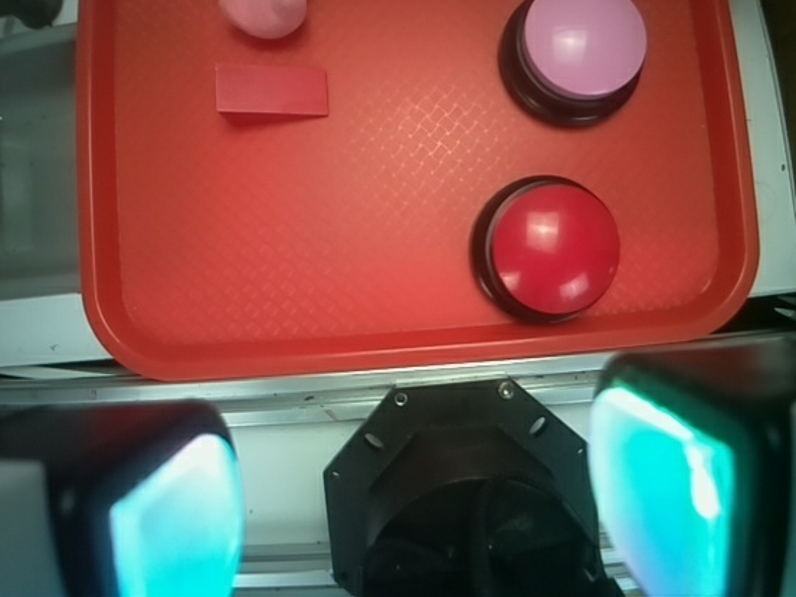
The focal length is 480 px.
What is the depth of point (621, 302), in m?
0.303
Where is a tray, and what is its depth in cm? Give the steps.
Pixel: (125, 324)
Endpoints: (78, 146), (744, 127)
Apparent size = √((744 − 78)² + (146 − 127)²) = 666 px
Actual size ≈ 42.3 cm
Depth = focal length × actual size ÷ apparent size = 480 × 42.3 ÷ 666 = 30.5 cm
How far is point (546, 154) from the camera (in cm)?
30.8
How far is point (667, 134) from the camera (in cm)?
30.9
